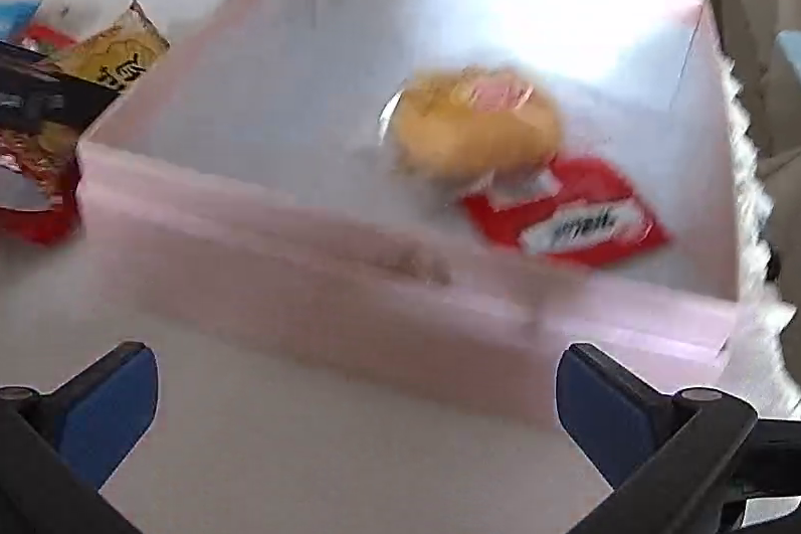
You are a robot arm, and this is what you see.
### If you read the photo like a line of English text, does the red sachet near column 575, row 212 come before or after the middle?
after

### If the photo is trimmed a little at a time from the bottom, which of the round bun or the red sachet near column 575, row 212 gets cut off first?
the red sachet

